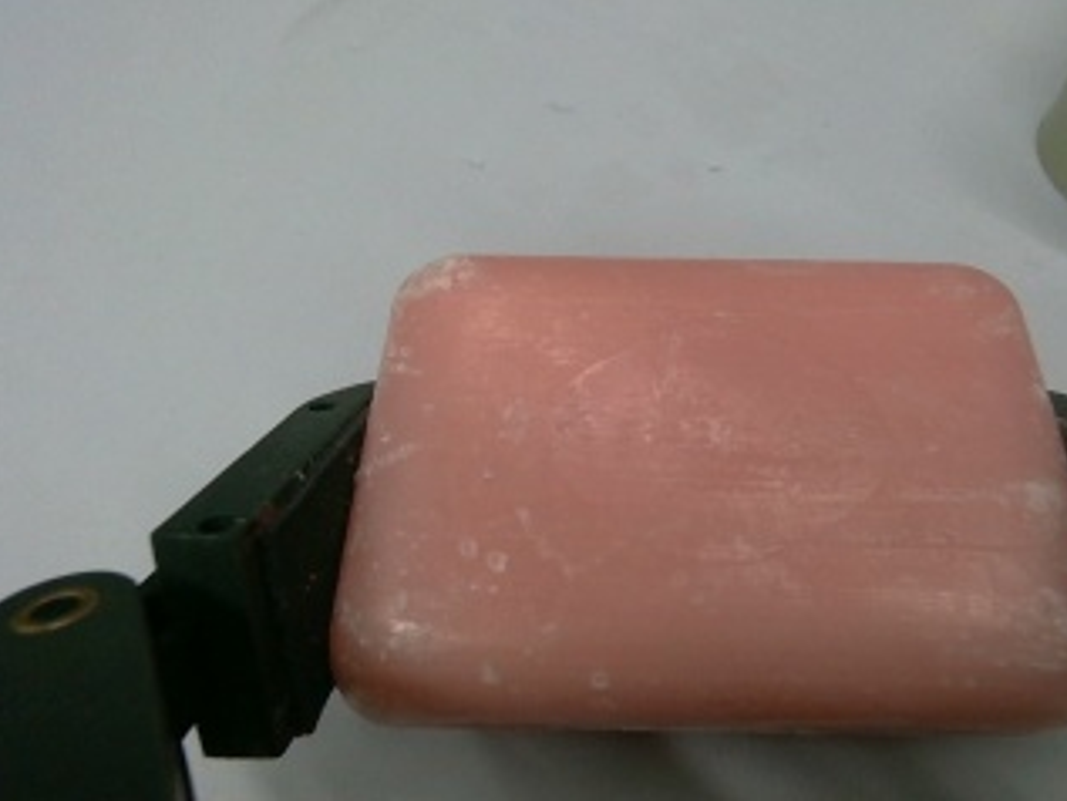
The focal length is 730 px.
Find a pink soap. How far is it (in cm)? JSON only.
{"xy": [718, 513], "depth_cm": 6.9}
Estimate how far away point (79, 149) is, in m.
0.153
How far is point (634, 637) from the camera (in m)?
0.064
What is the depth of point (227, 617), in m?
0.064
